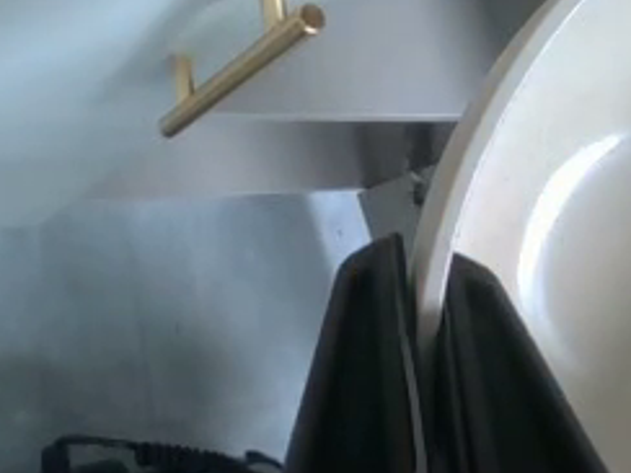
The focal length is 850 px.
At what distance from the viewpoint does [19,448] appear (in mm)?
884

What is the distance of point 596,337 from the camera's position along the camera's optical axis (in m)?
0.170

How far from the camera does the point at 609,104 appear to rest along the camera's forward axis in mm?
159

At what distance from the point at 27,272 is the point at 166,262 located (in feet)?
0.503

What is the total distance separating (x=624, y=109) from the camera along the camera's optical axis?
0.161 meters

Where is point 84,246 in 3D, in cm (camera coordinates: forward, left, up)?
(93.1, 25.1, -1.3)

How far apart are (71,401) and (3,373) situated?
0.252 feet

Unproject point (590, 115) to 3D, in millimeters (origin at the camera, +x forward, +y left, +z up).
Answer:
(158, -52, 23)

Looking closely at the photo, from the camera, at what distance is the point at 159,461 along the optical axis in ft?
2.685

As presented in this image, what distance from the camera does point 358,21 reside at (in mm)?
685

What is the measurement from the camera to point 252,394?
40.15 inches

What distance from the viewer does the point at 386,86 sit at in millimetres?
695

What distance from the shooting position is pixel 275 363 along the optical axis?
3.404 ft

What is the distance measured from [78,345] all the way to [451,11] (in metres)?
0.522

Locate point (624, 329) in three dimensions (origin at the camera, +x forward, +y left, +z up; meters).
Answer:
(0.172, -0.065, -0.019)
